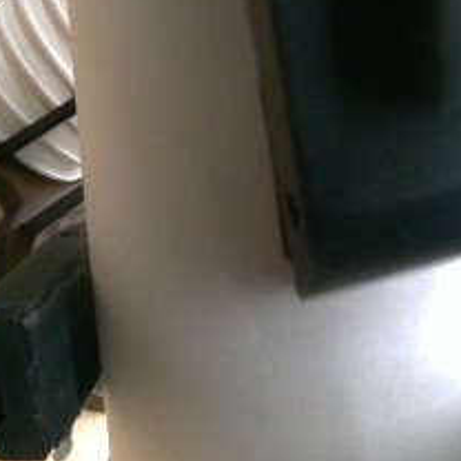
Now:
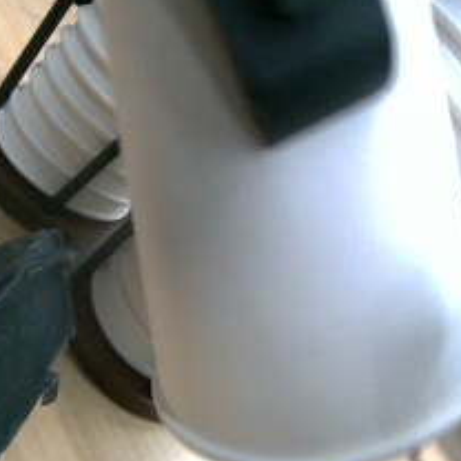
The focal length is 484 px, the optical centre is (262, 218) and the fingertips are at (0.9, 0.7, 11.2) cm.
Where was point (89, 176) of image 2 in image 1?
[47, 127]
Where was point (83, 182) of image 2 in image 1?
[38, 133]
